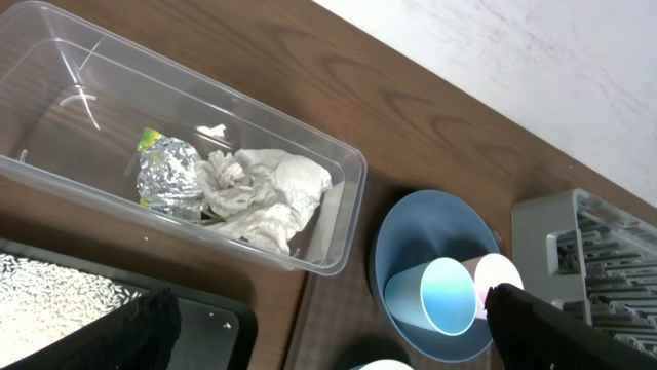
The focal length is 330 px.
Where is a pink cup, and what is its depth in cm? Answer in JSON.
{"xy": [491, 268], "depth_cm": 38.6}
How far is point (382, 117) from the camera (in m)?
0.508
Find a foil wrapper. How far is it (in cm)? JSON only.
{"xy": [167, 186], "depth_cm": 32.3}
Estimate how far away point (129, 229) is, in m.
0.323
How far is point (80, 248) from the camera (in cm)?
30.3
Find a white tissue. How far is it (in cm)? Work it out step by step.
Position in the image: (263, 185)
Opposite edges: (197, 173), (312, 212)
Size in the image = √((312 − 197)² + (212 − 173)²) = 121 px
Actual size ≈ 13.2 cm
Distance = focal length × actual size ÷ size in the image = 330 × 13.2 ÷ 121 = 36.0 cm
